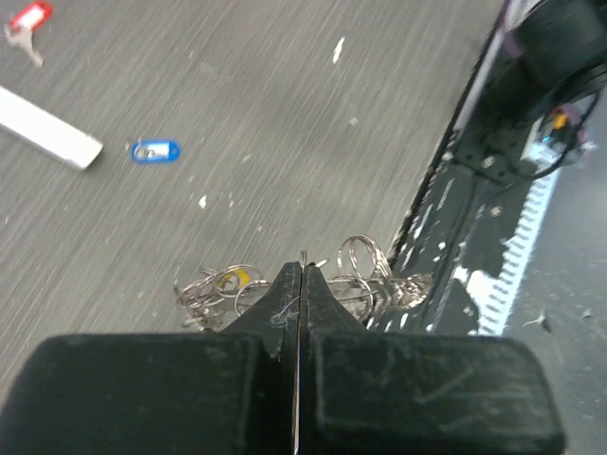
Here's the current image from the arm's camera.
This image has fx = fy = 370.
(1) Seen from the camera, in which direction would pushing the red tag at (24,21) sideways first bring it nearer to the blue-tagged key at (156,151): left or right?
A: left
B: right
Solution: B
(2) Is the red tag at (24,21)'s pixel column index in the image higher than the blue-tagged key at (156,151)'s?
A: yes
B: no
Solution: B
